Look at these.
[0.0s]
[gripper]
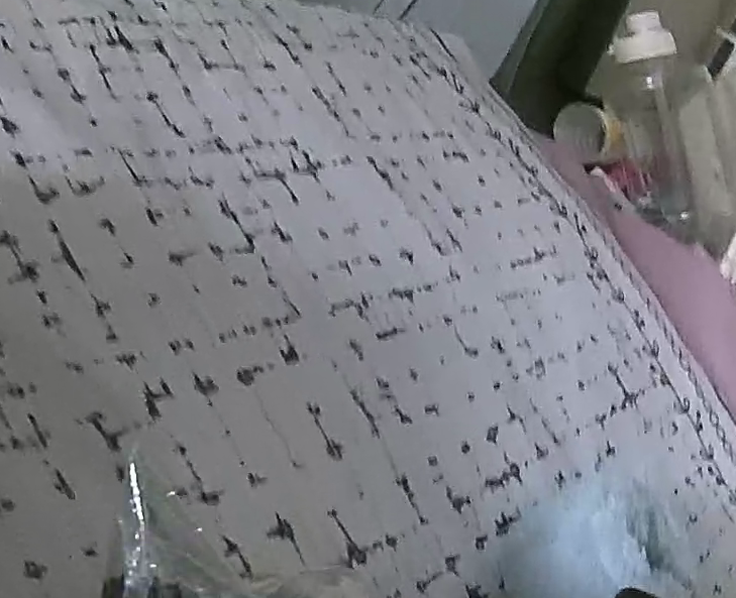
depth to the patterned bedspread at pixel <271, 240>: 339 mm
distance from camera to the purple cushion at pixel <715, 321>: 595 mm
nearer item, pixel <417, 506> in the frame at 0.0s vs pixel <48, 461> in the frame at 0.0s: Pixel <48, 461> in the frame at 0.0s
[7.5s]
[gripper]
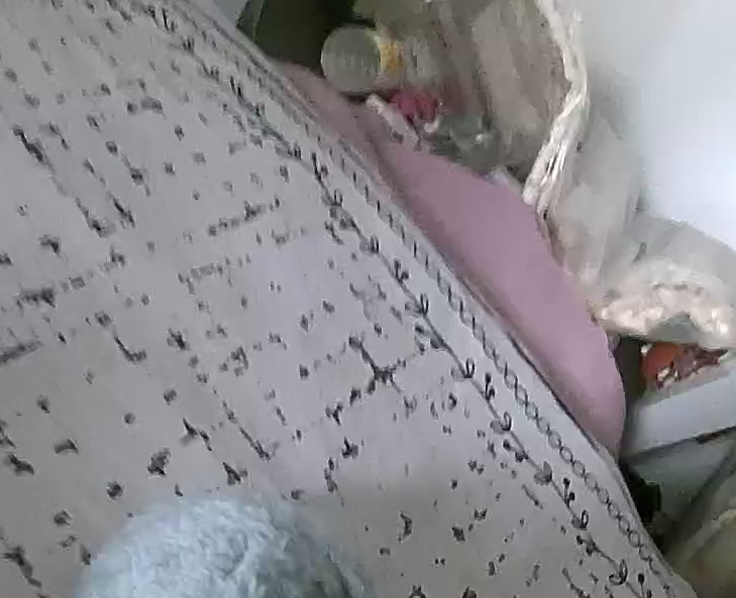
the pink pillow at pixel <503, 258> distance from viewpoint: 534 mm
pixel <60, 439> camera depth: 233 mm
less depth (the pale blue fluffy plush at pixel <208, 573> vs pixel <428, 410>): The pale blue fluffy plush at pixel <208, 573>
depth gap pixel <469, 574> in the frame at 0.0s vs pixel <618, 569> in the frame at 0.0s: 39 mm
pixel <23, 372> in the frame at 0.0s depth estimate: 230 mm
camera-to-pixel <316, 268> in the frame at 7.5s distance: 371 mm
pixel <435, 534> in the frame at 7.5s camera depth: 317 mm
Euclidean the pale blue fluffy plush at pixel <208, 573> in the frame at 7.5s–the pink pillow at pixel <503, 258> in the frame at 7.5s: 425 mm
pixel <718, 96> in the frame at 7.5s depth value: 801 mm
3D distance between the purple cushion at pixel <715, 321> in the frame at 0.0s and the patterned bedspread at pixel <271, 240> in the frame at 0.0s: 428 mm
